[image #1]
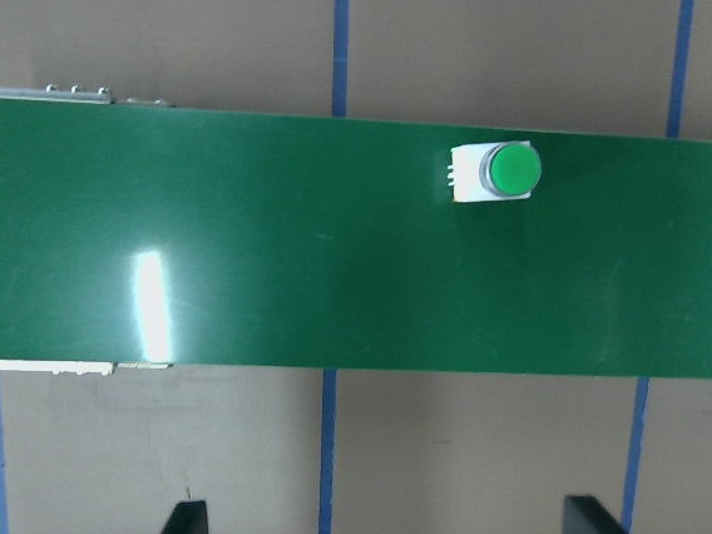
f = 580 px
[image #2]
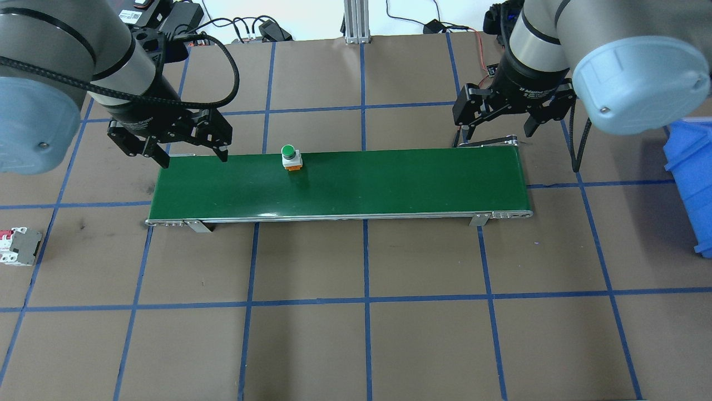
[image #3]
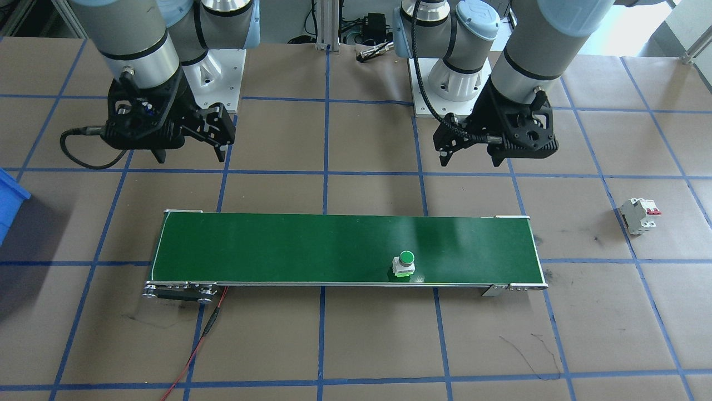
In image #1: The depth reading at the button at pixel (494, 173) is 32.2 cm.
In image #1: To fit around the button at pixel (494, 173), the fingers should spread 2.9 cm.
